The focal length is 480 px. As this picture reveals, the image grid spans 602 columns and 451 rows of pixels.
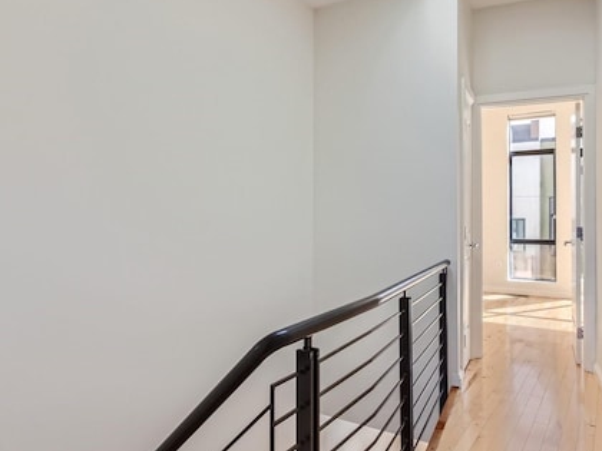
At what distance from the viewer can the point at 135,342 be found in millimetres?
2420

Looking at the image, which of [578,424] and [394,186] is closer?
[578,424]

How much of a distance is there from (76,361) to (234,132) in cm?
162

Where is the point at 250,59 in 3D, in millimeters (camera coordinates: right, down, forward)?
(-345, -1124, 3178)

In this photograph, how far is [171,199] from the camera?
102 inches

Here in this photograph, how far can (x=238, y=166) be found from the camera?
309cm

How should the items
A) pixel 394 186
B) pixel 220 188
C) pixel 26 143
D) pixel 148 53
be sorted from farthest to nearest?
pixel 394 186 > pixel 220 188 > pixel 148 53 > pixel 26 143

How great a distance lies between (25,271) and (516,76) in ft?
12.5

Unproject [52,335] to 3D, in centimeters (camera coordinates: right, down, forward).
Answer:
(-107, 47, 204)

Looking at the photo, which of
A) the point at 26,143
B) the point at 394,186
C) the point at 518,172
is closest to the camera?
the point at 26,143

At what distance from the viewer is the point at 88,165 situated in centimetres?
216

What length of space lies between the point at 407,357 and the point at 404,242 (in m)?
1.40

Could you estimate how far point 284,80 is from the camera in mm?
3553

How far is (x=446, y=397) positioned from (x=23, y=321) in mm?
2553

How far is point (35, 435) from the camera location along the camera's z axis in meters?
1.98

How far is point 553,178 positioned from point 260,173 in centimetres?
515

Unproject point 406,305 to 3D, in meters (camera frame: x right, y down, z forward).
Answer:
(0.47, 0.36, 2.19)

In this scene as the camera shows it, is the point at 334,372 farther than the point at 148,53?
Yes

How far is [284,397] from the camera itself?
3.71m

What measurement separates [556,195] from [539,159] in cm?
57

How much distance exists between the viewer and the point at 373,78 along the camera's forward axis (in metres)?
3.61

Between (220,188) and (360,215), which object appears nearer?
(220,188)

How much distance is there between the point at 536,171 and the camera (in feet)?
22.8
